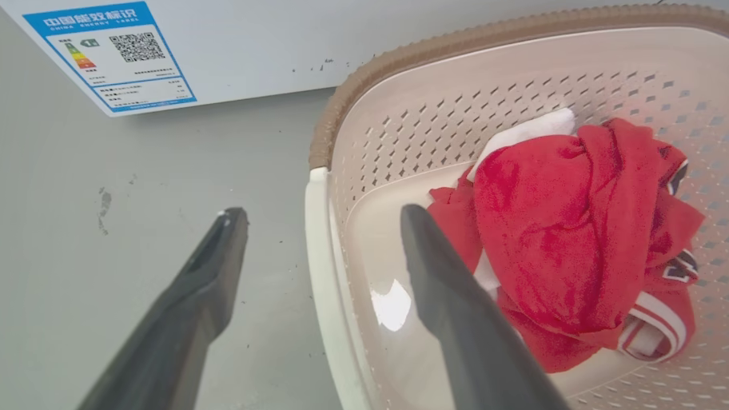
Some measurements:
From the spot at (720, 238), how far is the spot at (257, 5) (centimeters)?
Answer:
around 37.1 cm
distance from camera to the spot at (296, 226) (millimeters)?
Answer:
around 362 mm
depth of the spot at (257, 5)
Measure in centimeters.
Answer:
around 24.2 cm
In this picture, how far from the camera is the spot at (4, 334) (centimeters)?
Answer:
around 31.5 cm
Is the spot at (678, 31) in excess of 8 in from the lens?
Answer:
yes
